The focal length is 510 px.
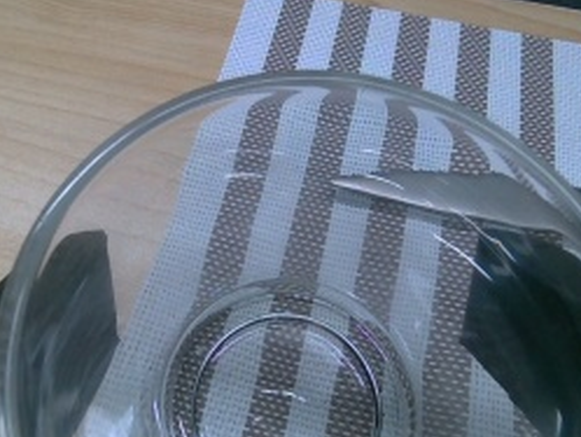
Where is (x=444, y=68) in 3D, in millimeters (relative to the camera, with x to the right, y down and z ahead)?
(55, -54, 189)

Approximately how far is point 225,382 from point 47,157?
9.8 cm

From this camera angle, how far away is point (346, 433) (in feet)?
0.367

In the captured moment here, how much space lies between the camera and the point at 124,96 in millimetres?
175

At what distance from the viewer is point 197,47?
18.7cm

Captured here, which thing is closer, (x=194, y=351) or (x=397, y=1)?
(x=194, y=351)

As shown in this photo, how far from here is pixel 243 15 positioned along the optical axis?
195 mm

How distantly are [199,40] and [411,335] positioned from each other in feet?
0.426

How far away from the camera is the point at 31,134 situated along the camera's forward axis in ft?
0.542

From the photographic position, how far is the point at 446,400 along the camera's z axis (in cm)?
11.8

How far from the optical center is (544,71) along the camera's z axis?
0.628ft

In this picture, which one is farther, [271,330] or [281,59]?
[281,59]

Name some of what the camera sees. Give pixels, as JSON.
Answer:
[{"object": "knife blade", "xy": [477, 197]}, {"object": "clear glass", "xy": [332, 302]}]

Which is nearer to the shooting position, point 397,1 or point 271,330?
point 271,330

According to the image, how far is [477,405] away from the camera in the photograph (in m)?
0.116

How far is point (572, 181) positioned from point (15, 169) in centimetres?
18.0

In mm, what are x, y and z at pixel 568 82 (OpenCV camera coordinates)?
(99, -48, 189)
